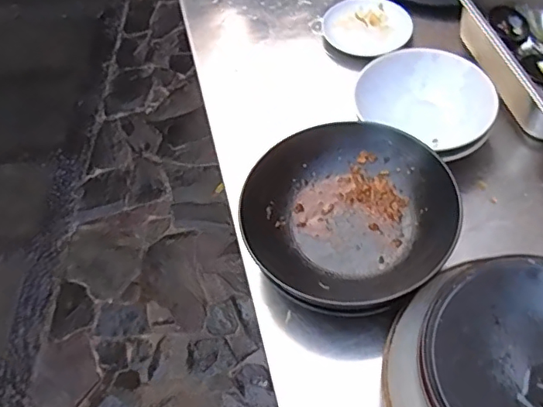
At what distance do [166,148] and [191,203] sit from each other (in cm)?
24.5

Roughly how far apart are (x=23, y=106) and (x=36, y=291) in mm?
893

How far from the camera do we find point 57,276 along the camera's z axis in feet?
5.38

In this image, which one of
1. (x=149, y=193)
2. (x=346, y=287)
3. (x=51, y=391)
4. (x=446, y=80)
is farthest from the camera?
(x=149, y=193)

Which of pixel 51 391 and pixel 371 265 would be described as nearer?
pixel 371 265

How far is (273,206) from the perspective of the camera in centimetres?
62.5

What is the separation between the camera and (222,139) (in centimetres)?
77.9

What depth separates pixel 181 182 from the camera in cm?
177.1

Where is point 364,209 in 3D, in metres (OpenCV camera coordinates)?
(0.111, 0.007, 0.621)

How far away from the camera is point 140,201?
1.74m

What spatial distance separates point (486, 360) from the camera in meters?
0.49

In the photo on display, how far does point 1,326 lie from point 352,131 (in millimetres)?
1334

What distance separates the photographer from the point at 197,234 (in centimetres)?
166.4

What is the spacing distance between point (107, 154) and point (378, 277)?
1.49 meters

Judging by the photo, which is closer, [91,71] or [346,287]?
[346,287]

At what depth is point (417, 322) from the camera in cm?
53.8

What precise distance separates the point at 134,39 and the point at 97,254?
926mm

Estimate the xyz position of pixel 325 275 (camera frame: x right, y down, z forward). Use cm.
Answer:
(6.1, 8.0, 58.4)

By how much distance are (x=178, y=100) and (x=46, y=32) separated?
69.6 cm

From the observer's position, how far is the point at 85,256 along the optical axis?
166.4 cm

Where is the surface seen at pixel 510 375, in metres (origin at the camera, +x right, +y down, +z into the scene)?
(0.228, 0.165, 0.482)

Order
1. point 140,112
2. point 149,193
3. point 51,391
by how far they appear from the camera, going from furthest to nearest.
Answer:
point 140,112 → point 149,193 → point 51,391

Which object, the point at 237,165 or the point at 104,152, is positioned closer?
the point at 237,165
